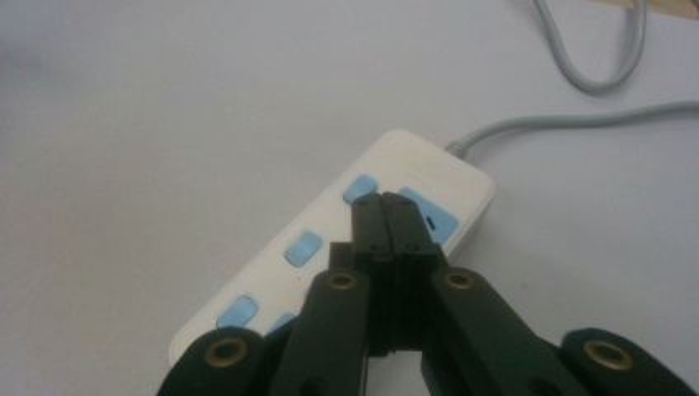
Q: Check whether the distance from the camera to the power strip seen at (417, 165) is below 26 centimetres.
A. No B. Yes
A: B.
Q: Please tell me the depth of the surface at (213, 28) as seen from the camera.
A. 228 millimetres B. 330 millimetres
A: B.
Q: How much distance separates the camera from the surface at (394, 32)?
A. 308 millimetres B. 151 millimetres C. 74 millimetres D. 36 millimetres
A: A.
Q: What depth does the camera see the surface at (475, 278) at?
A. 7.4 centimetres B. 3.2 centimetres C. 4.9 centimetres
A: A.
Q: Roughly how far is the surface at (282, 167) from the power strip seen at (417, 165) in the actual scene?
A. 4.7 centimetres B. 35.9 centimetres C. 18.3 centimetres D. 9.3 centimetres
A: D.
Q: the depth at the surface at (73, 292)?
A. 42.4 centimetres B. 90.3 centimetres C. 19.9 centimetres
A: C.
